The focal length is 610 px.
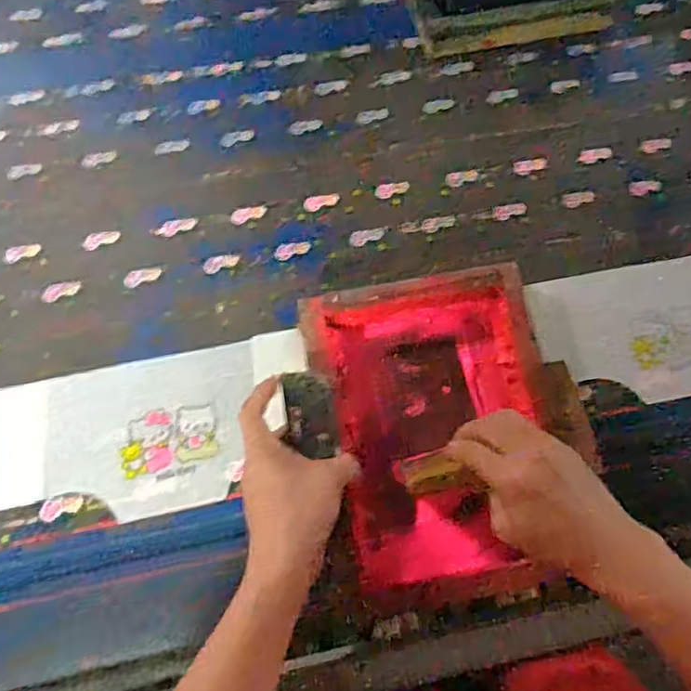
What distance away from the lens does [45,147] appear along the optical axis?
678 mm

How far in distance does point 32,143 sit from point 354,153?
1.154 feet

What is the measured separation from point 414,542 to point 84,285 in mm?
396

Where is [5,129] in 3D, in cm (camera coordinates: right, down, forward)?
(-37.6, -24.2, 69.3)

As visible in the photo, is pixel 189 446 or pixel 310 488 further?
pixel 189 446

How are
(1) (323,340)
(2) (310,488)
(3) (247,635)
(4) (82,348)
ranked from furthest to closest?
(4) (82,348)
(1) (323,340)
(2) (310,488)
(3) (247,635)

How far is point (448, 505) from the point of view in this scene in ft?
1.734

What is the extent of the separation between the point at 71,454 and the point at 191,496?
0.111 meters

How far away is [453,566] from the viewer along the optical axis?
0.513 meters

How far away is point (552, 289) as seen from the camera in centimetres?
59.0

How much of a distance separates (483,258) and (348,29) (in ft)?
1.156

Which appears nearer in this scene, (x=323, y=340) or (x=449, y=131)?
(x=323, y=340)

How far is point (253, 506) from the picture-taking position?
0.457 m

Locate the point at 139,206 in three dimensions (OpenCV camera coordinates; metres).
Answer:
(-0.213, -0.147, 0.649)

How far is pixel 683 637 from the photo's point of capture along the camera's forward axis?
0.400m

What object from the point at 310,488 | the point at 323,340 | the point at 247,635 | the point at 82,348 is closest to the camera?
the point at 247,635

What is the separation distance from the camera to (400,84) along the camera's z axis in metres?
0.689

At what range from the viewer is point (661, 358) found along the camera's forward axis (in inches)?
22.50

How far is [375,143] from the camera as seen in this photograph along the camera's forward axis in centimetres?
66.7

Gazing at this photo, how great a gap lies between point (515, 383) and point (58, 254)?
0.464 metres

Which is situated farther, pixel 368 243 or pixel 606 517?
pixel 368 243

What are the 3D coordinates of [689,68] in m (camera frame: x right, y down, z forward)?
(0.421, -0.338, 0.695)

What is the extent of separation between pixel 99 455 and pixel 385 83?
0.495m
